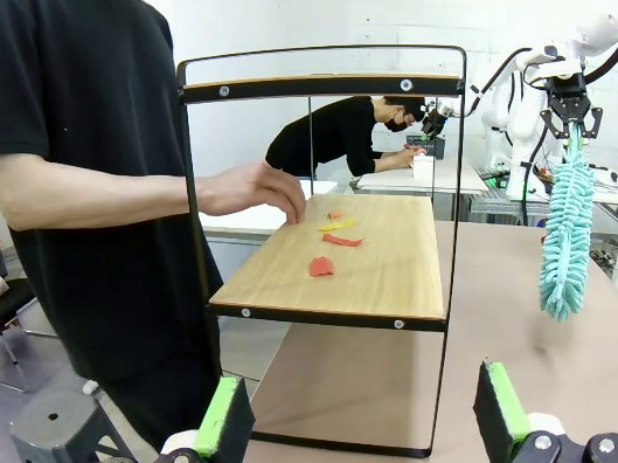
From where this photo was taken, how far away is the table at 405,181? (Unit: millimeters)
1951 mm.
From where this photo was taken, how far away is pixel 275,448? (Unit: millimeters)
384 mm.
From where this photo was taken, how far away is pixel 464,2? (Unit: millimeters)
2947 mm.
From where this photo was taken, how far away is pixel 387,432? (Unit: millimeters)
400 mm.
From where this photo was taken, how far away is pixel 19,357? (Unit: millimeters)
1840 mm.
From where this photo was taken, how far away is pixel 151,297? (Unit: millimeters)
540 mm.
